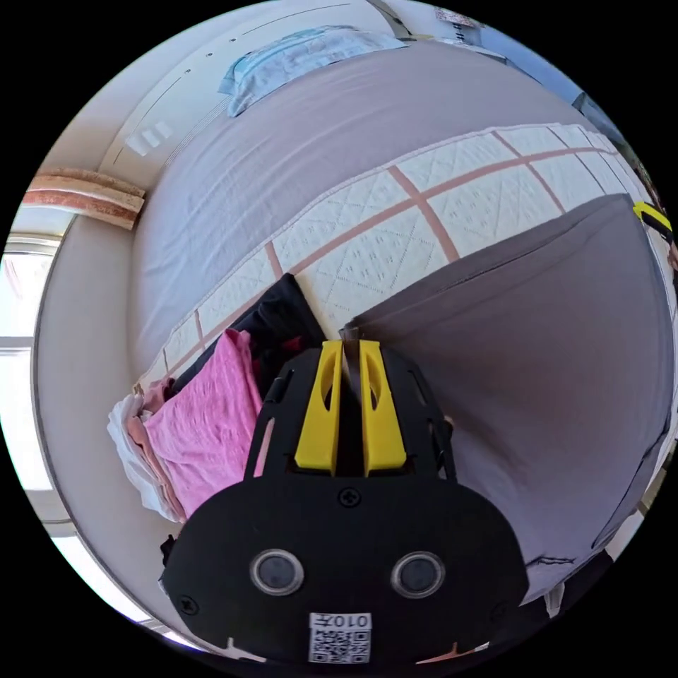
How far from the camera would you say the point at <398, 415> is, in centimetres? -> about 7.6 centimetres
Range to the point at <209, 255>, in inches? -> about 11.8 inches
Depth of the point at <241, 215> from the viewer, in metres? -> about 0.270 metres
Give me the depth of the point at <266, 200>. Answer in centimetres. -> about 25.2 centimetres
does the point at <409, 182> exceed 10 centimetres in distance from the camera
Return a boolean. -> true
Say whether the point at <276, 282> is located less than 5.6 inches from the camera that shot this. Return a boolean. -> false
